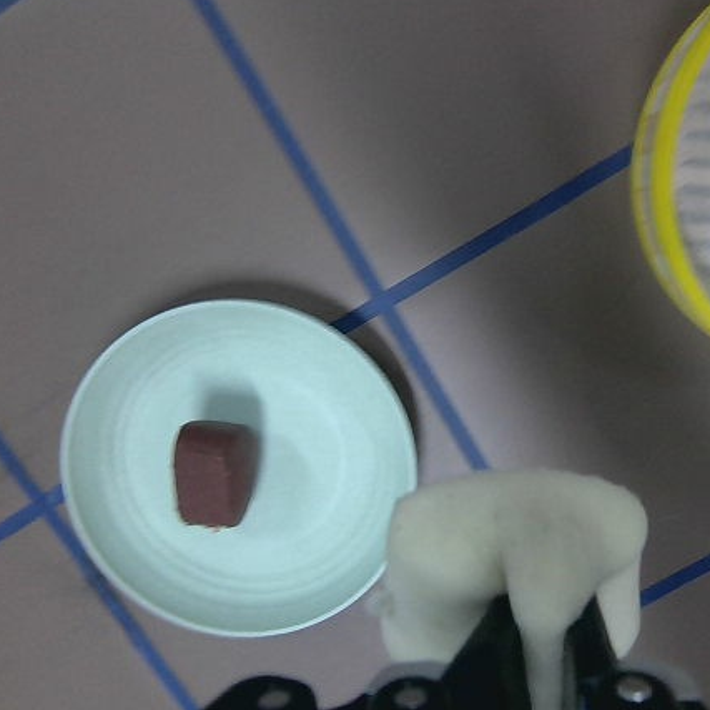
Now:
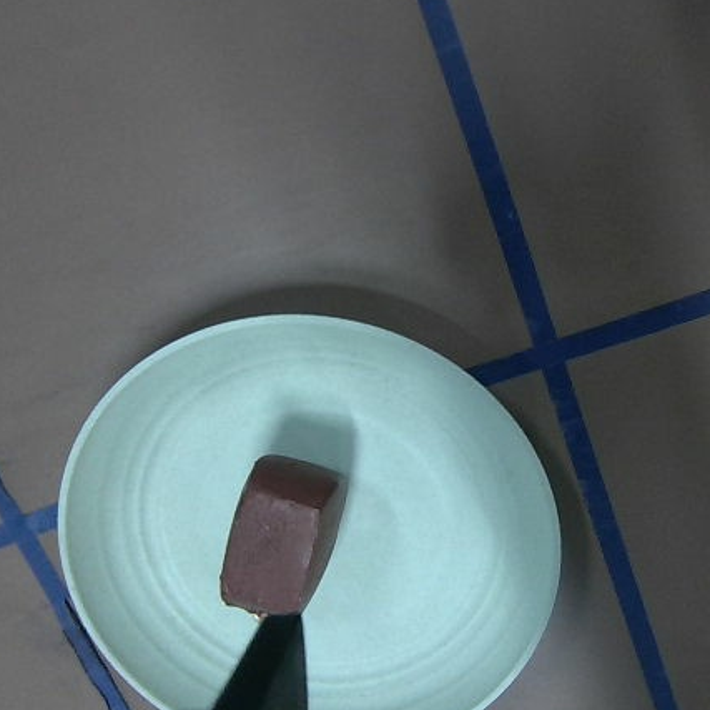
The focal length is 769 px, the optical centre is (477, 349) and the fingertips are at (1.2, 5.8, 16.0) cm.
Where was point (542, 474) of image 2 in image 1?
[394, 392]
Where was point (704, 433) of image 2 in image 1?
[503, 335]
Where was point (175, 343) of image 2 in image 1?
[119, 339]
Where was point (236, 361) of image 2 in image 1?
[166, 349]
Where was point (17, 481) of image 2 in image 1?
[35, 469]
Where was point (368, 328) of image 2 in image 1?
[251, 304]
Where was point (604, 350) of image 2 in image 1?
[420, 291]
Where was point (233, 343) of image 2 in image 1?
[160, 334]
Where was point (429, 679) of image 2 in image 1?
[348, 562]
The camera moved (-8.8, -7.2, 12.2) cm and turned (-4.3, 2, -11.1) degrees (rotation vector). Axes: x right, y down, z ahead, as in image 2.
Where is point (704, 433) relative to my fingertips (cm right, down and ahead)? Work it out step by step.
Match in image 1: (503, 335)
Lens distortion: small
Without the rotation = (503, 335) rotated by (4.3, -2, 11.1) degrees = (484, 280)
Parallax in x = 484 - 704 = -220 px
Pixels from centre = 484 - 477 = 7 px
Depth = (focal length * move right - pixels from centre * move ahead) / parallax = (769 * (-8.8) - 7 * 12.2) / (-220) = (-6767.2 - 85.4) / (-220) = -6852.6 / (-220) = 31.1 cm
Right of the camera = (x - centre x) * depth / focal length = (704 - 477) * 31.1 / 769 = 9.2 cm
Down from the camera = (y - centre y) * depth / focal length = (433 - 349) * 31.1 / 769 = 3.4 cm
Offset = (right, down, depth) - fingertips = (9.2, 3.4, 31.1) - (1.2, 5.8, 16.0) = (8.0, -2.4, 15.1) cm
Between the fingers? no
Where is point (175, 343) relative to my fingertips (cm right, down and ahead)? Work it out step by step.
Match in image 1: (119, 339)
Lens distortion: small
Without the rotation = (119, 339) rotated by (4.3, -2, 11.1) degrees = (98, 208)
Parallax in y = 208 - 343 = -135 px
Pixels from centre = 208 - 349 = -141 px
Depth = (focal length * move down - pixels from centre * move ahead) / parallax = (769 * (-7.2) - (-141) * 12.2) / (-135) = (-5536.8 - (-1720.2)) / (-135) = -3816.6 / (-135) = 28.3 cm
Right of the camera = (x - centre x) * depth / focal length = (175 - 477) * 28.3 / 769 = -11.1 cm
Down from the camera = (y - centre y) * depth / focal length = (343 - 349) * 28.3 / 769 = -0.2 cm
Offset = (right, down, depth) - fingertips = (-11.1, -0.2, 28.3) - (1.2, 5.8, 16.0) = (-12.3, -6.0, 12.3) cm
Between the fingers? no
